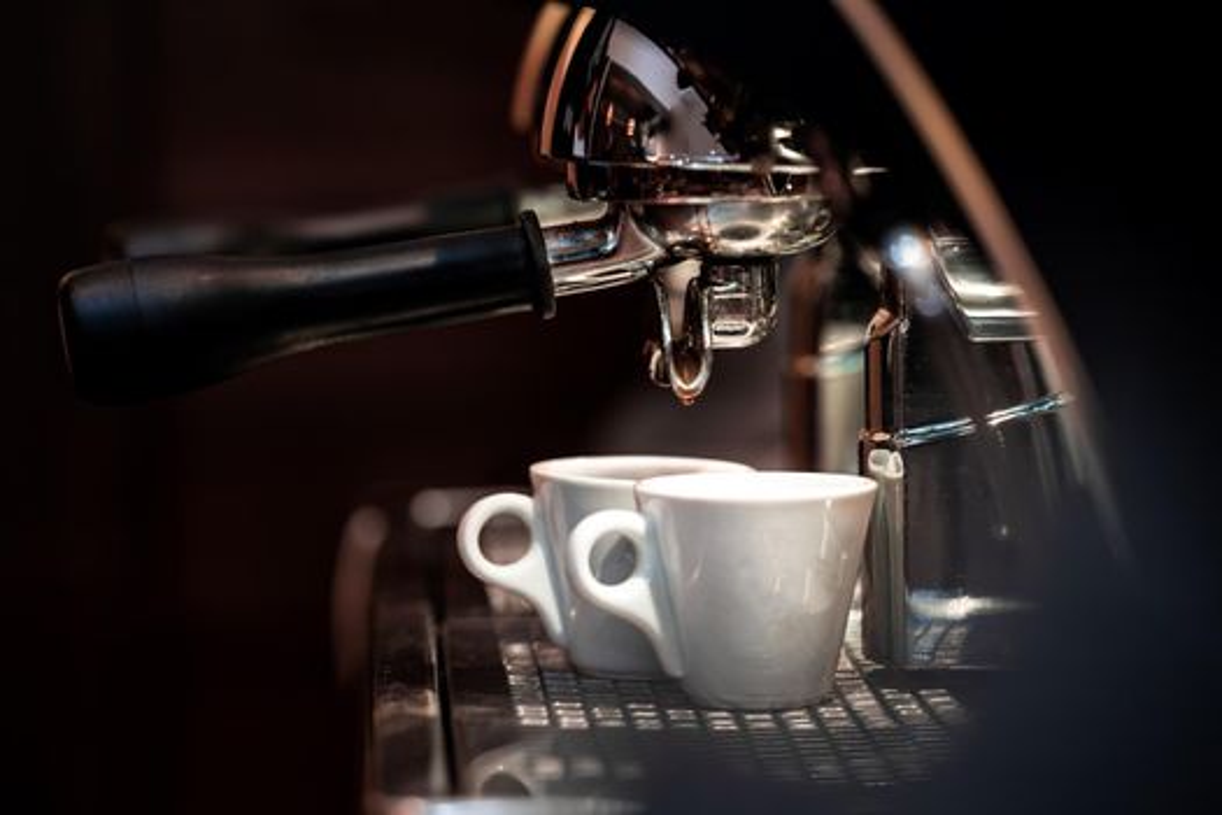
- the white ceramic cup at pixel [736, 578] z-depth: 85.8cm
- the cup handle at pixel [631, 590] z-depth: 87.8cm
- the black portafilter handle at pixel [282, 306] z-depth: 82.3cm
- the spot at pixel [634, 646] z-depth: 89.7cm
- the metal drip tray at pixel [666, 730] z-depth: 83.7cm
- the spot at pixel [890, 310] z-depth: 89.3cm
